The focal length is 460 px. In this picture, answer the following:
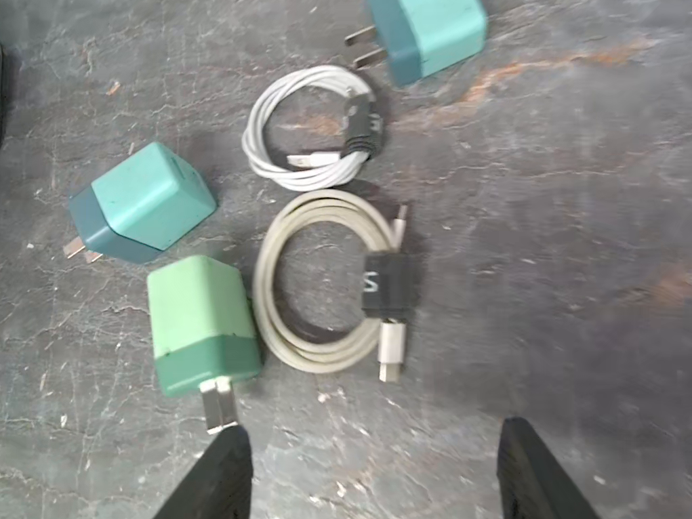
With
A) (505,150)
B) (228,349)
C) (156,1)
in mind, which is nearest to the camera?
(228,349)

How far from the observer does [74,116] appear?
0.26 meters

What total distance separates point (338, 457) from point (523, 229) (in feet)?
0.39

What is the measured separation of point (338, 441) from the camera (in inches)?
7.84

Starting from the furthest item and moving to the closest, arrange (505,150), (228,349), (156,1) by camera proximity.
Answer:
1. (156,1)
2. (505,150)
3. (228,349)

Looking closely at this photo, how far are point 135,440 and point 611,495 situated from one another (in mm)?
198

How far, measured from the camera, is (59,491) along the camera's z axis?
224mm

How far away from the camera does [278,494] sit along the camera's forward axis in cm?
20.1

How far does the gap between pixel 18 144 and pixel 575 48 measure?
0.999 feet

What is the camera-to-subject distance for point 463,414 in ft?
0.62

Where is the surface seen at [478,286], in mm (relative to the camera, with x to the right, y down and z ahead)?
(58, 10, 195)

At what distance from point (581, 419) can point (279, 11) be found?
234mm

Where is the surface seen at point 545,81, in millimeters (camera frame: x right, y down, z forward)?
(95, -79, 202)

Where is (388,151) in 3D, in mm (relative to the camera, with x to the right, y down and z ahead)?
(21, -49, 214)

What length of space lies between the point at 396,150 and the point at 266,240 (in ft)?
0.24

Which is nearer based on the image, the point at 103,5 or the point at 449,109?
the point at 449,109

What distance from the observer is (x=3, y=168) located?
26.4 cm

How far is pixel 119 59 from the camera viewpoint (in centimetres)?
26.0

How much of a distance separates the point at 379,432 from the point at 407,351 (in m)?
0.03

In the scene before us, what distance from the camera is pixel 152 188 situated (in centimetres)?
19.3

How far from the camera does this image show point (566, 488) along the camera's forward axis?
0.243 ft

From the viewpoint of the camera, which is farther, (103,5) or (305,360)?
(103,5)

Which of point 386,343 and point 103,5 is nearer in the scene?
point 386,343
